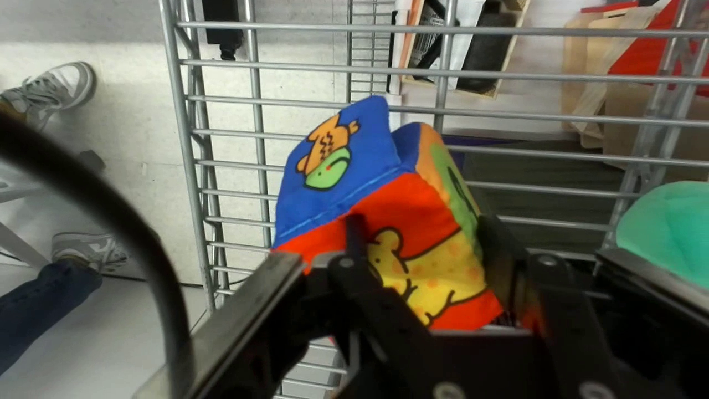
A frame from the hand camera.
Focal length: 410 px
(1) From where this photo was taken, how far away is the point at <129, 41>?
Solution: ~0.954 metres
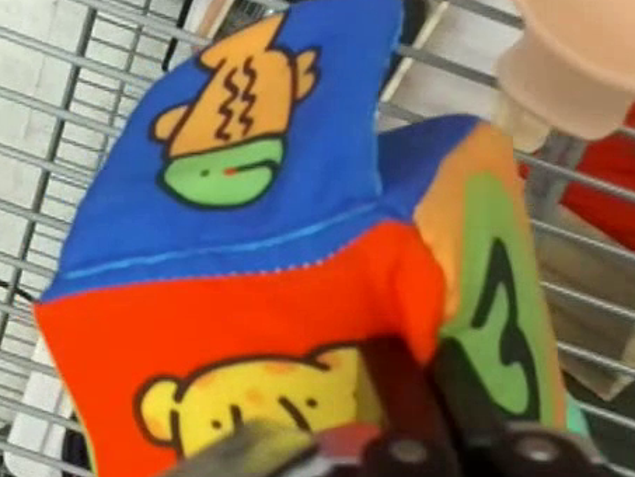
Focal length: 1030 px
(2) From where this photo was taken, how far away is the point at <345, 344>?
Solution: ~0.169 metres
